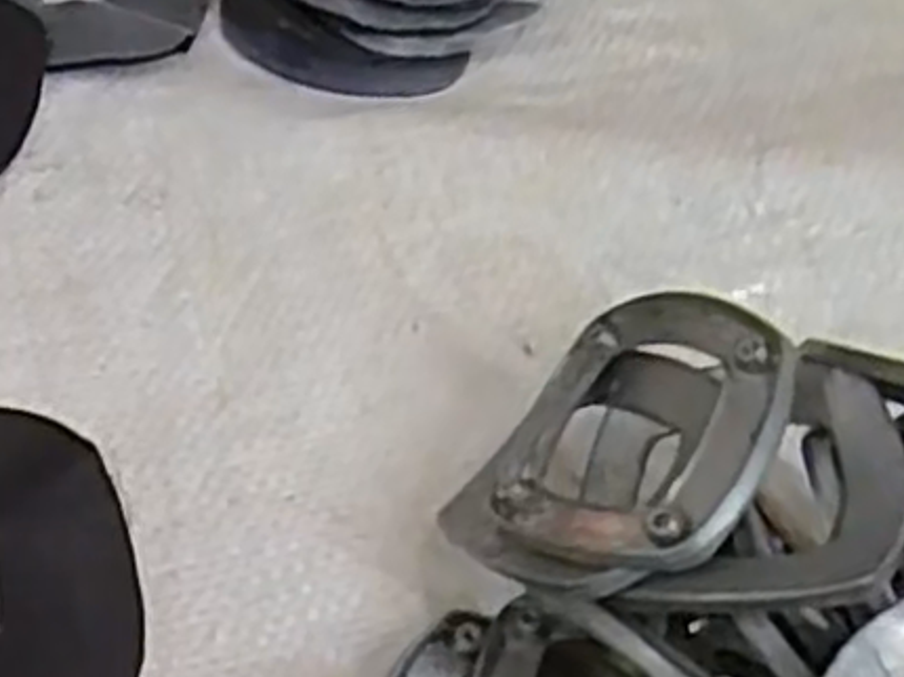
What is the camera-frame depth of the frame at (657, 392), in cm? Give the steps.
Opposite edges: (745, 309), (528, 585)
Actual size across the line of sight ≈ 7.2 cm
Apparent size = sqrt((745 - 528)^2 + (585 - 309)^2) = 351 px
Focal length ≈ 1340 px
Distance from the camera = focal length * actual size / apparent size = 1340 * 7.2 / 351 = 27.5 cm
